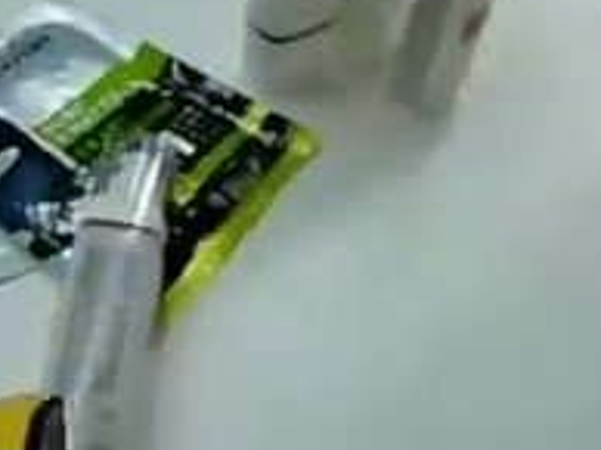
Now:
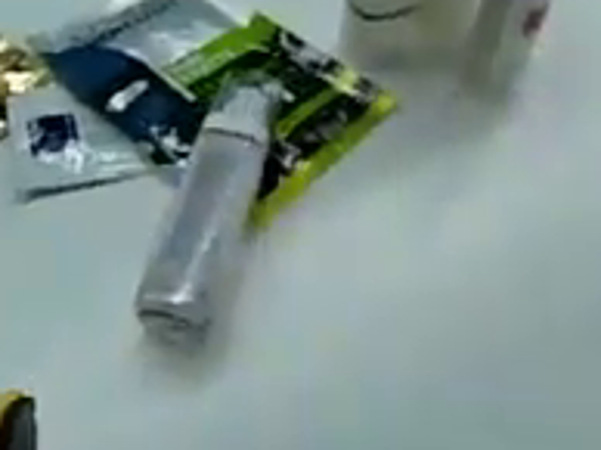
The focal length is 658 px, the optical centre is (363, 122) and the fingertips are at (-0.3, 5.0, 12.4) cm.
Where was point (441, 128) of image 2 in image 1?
[370, 165]
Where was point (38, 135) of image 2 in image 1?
out of view
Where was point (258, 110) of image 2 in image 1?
[148, 182]
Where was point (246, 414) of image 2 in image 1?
out of view
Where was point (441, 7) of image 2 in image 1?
[361, 19]
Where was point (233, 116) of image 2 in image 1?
[118, 198]
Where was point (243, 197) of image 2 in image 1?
[140, 300]
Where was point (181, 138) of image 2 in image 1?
[63, 218]
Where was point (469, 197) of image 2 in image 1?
[407, 246]
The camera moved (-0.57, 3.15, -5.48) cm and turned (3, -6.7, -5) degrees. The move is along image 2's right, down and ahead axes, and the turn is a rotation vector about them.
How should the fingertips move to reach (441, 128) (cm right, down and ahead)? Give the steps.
Same point in image 1: (370, 165)
Lens distortion: small
With the camera's turn undone = (370, 165) rotated by (-3, 6.7, 5) degrees = (442, 204)
Shift in y = 204 − 128 = 76 px
Pixels from centre = 204 − 122 = 82 px
Depth = (focal length × move down − pixels from centre × move ahead) ÷ shift = (658 × 3.15 − 82 × (-5.48)) ÷ 76 = (2072.7 − (-449.36)) ÷ 76 = 2522.06 ÷ 76 = 33.2 cm
Right of the camera = (x − centre x) × depth ÷ focal length = (441 − 363) × 33.2 ÷ 658 = 3.9 cm
Down from the camera = (y − centre y) × depth ÷ focal length = (128 − 122) × 33.2 ÷ 658 = 0.3 cm
From the fingertips = (right, down, depth) − fingertips = (3.9, 0.3, 33.2) − (-0.3, 5.0, 12.4) = (4.2, -4.7, 20.8) cm
Between the fingers? no
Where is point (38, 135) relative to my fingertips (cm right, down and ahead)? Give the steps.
Same point in image 1: out of view, so can't triangulate
Depth by eye ≈ 26.6 cm
Right of the camera ≈ -14.4 cm
Down from the camera ≈ 0.5 cm
From the fingertips = (right, down, depth) − fingertips = (-14.4, 0.5, 26.6) − (-0.3, 5.0, 12.4) = (-14.1, -4.5, 14.2) cm
Between the fingers? no
